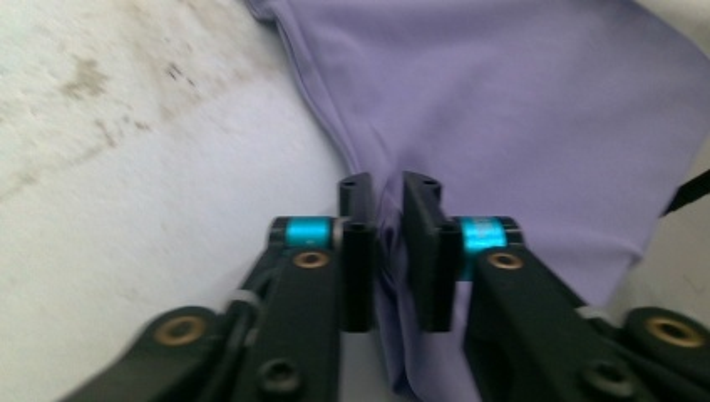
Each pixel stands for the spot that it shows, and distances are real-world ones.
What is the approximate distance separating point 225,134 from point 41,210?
60 millimetres

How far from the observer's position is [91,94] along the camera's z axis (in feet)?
0.443

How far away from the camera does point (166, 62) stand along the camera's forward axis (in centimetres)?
14.9

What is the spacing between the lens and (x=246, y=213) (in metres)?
0.119

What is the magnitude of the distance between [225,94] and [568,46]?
170mm

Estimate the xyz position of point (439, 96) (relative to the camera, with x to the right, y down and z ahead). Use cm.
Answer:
(3.5, -4.3, 15.0)

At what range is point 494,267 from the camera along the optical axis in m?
0.070

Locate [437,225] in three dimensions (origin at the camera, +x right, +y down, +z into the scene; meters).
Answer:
(0.018, 0.005, 0.078)

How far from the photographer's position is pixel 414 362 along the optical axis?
0.283 feet

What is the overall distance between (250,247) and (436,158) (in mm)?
71

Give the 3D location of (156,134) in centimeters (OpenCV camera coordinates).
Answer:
(-7.1, -2.4, 13.0)

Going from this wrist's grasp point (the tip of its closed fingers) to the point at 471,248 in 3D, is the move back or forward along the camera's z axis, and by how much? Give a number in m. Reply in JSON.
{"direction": "back", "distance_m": 0.034}

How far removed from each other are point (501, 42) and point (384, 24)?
2.35 inches

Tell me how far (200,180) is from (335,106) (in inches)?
2.19

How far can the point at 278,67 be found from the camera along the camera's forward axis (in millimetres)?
156

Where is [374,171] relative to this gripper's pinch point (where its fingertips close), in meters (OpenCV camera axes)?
(-0.003, -0.017, 0.005)

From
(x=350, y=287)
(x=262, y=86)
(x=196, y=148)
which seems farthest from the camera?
(x=262, y=86)

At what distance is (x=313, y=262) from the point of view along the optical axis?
7.2 centimetres

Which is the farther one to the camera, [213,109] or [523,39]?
[523,39]

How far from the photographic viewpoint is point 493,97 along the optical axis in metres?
0.161

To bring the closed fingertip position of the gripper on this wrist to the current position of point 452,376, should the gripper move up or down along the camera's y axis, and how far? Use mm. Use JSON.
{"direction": "down", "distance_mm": 34}

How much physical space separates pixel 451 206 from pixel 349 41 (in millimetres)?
90

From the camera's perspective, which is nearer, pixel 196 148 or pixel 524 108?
pixel 196 148

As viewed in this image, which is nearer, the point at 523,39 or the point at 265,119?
the point at 265,119

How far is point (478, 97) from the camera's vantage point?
15.8cm

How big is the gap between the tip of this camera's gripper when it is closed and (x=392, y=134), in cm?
3.6

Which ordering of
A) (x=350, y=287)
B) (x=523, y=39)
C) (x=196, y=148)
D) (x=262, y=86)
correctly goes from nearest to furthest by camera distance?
(x=350, y=287) → (x=196, y=148) → (x=262, y=86) → (x=523, y=39)
